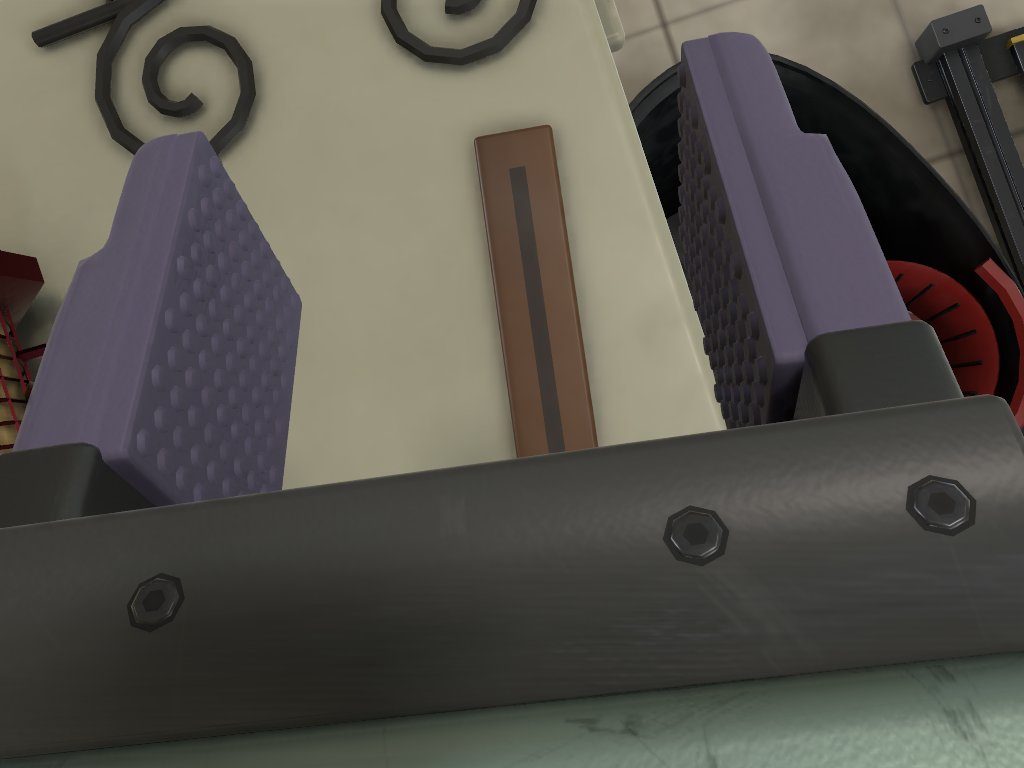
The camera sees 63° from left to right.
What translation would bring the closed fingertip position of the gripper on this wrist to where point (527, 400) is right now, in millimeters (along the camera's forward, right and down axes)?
(179, 13, 36)

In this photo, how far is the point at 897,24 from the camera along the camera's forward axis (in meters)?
1.17

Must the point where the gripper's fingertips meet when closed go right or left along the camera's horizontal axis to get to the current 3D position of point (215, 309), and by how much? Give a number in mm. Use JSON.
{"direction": "left", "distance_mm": 32}

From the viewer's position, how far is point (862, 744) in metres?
0.05

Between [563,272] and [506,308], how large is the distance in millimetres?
25

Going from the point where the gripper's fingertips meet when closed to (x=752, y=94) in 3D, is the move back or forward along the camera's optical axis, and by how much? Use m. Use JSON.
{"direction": "back", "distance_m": 0.028}

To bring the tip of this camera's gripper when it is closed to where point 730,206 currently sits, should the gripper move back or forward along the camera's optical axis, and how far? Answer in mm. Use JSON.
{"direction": "back", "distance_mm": 36}

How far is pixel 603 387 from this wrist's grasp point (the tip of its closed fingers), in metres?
0.19

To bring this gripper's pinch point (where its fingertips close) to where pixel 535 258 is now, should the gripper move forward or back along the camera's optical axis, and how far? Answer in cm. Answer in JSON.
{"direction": "forward", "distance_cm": 18.2}

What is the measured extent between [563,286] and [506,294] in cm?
2.1

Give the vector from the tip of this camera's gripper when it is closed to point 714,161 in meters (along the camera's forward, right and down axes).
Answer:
(-0.031, 0.031, 0.004)

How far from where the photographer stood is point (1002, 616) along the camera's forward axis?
5.7 centimetres

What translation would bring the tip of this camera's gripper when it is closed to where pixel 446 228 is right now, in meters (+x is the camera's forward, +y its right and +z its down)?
(0.193, -0.018, -0.030)

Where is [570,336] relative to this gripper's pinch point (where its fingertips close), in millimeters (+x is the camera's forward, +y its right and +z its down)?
(179, 29, 12)

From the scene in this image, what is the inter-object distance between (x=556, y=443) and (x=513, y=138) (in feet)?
0.38

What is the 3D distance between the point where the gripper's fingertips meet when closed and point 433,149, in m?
0.21

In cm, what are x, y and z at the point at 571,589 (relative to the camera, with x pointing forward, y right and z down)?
(6.3, 0.4, 1.5)

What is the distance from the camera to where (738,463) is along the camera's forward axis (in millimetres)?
66

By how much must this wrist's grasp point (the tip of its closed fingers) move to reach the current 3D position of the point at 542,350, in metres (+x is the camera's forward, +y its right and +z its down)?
(0.180, 0.018, 0.017)

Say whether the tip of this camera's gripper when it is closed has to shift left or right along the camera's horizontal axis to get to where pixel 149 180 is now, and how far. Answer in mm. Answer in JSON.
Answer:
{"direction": "left", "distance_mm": 40}
